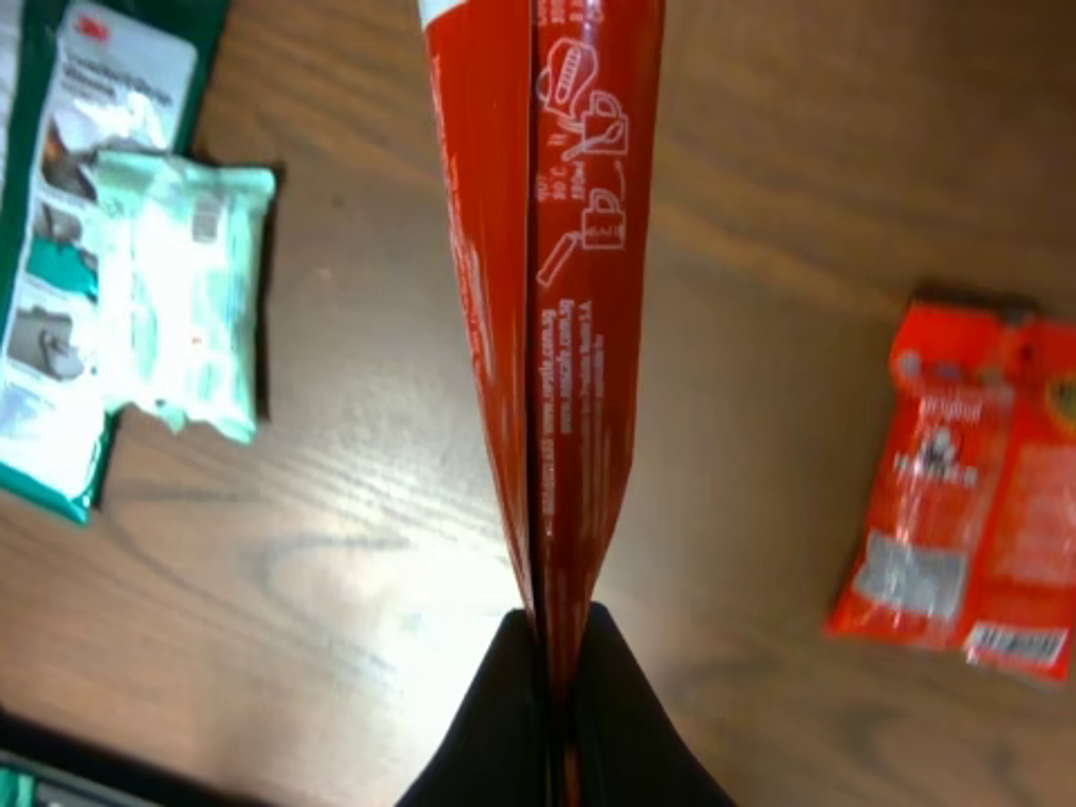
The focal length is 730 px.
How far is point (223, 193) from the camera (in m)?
0.335
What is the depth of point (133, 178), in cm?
33.6
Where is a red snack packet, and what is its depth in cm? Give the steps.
Position in the image: (1027, 393)
Opposite edges: (959, 649), (1037, 322)
Size in pixels = √((1037 − 959)² + (649 − 322)²) = 336 px
Real size ≈ 14.9 cm
Depth = focal length × real size / size in pixels = 730 × 14.9 / 336 = 32.4 cm
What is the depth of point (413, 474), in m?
0.376
